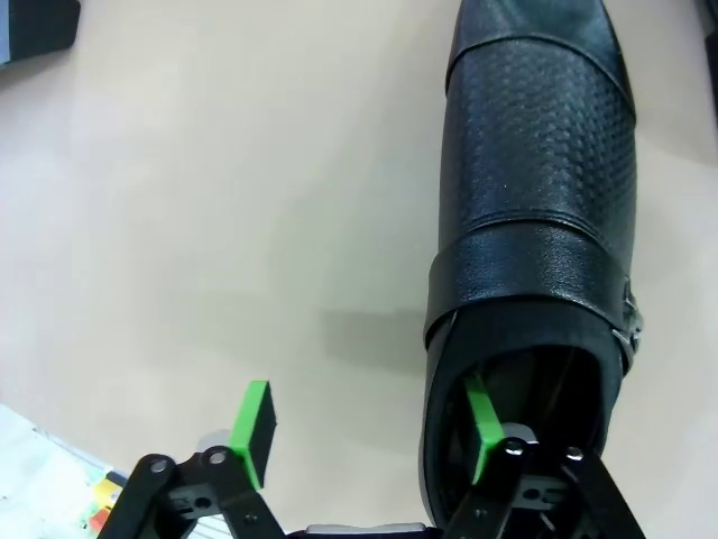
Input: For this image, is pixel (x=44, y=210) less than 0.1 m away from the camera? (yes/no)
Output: no
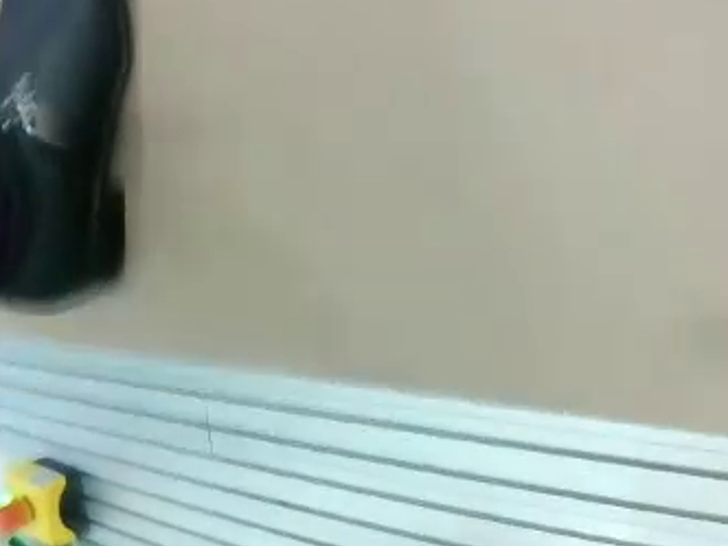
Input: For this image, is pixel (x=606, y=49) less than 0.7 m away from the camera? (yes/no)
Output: yes
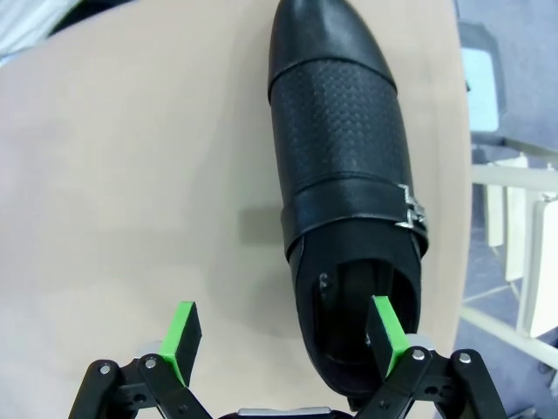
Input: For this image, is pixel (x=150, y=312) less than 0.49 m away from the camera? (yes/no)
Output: yes
